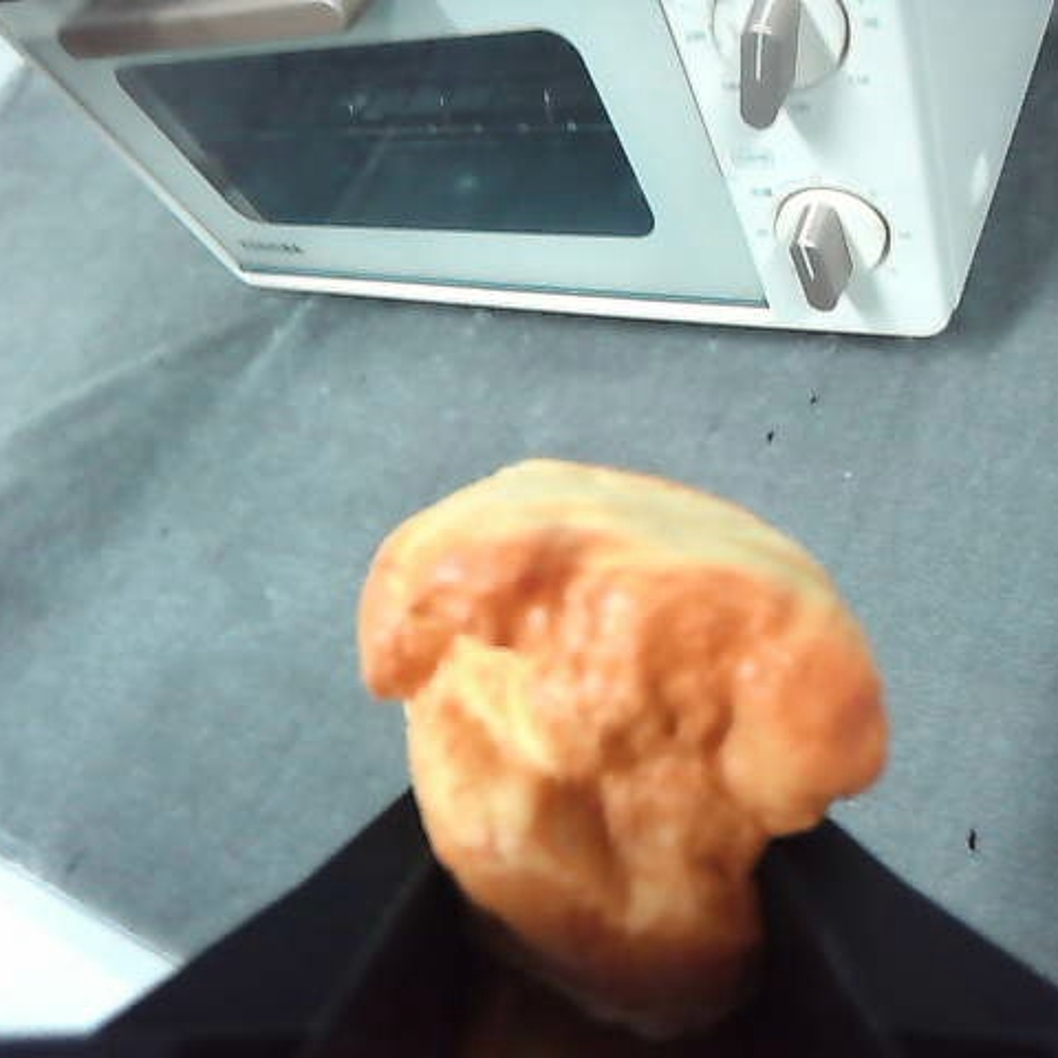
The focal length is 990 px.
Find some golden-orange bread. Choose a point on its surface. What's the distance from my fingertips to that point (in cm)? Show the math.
Where the fingertips would meet: at (603, 764), depth ≈ 12.3 cm
Golden-orange bread: at (633, 673), depth ≈ 7.9 cm
Ahead = object depth - fingertip depth = 7.9 - 12.3 = -4.4 cm
Right of the fingertips ≈ 0.2 cm
Down from the fingertips ≈ -1.8 cm
Total distance = √(ahead² + right² + down²) = √((-4.4)² + 0.2² + (-1.8)²) = 4.8 cm
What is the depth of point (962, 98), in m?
0.298
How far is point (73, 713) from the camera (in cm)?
45.3
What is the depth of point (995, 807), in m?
0.292
